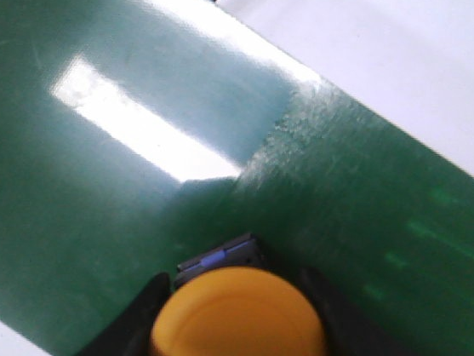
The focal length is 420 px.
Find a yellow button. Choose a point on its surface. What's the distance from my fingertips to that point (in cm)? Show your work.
Where the fingertips would meet: at (242, 304), depth: about 11.7 cm
Yellow button: at (238, 337), depth: about 8.2 cm
Ahead = object depth - fingertip depth = 8.2 - 11.7 = -3.5 cm
Right of the fingertips: about -0.2 cm
Down from the fingertips: about -0.3 cm
Distance = sqrt(ahead^2 + right^2 + down^2) = sqrt((-3.5)^2 + (-0.2)^2 + (-0.3)^2) = 3.5 cm
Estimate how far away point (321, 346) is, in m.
0.083
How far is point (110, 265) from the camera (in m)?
0.160
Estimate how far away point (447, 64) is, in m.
0.236
